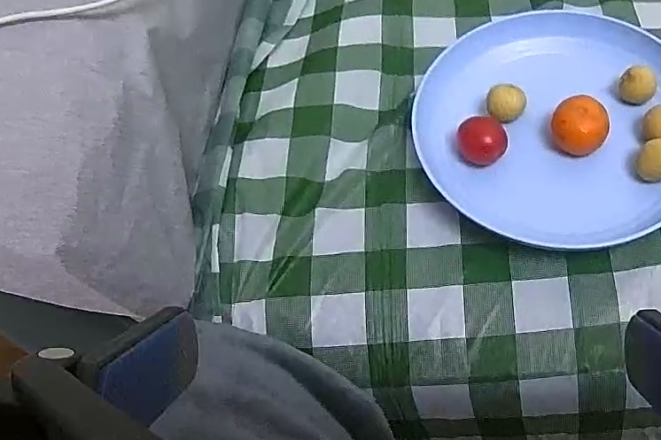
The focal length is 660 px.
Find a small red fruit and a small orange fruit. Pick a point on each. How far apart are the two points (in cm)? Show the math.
Small red fruit: pixel (479, 134), depth ~ 40.1 cm
Small orange fruit: pixel (578, 121), depth ~ 39.4 cm
Gap in the image plane ~ 6.1 cm
Depth gap = 40.1 - 39.4 = 0.7 cm
Straight-line distance = sqrt(gap in the image plane**2 + depth gap**2) = sqrt(6.1**2 + 0.7**2) = 6.1 cm
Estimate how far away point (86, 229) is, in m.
0.295
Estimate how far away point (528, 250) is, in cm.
37.6
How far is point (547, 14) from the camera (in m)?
0.459
